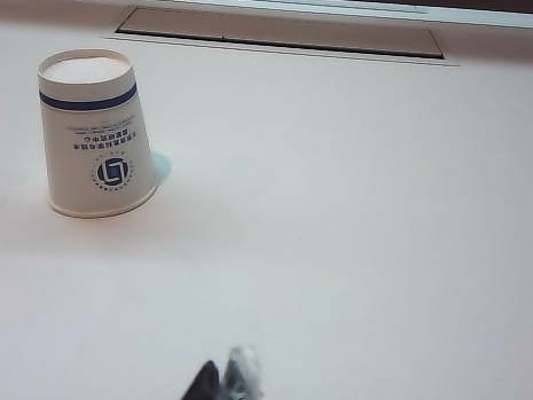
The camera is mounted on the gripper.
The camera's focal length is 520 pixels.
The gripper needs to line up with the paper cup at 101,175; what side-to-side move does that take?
About 9.9 centimetres left, I think.
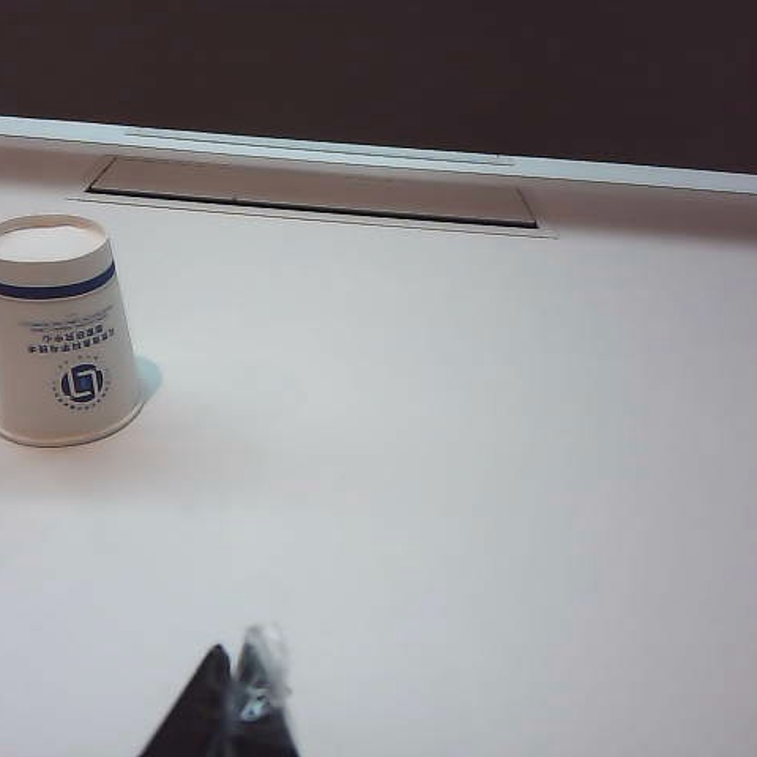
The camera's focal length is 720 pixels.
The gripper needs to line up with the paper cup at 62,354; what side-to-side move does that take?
About 9.9 centimetres left, I think.
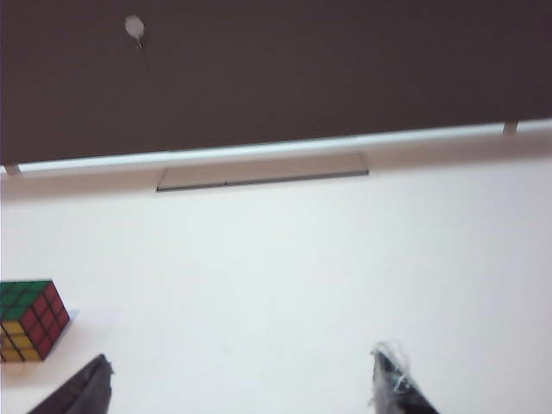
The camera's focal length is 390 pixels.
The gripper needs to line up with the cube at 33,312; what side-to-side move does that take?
About 23.1 centimetres left, I think.
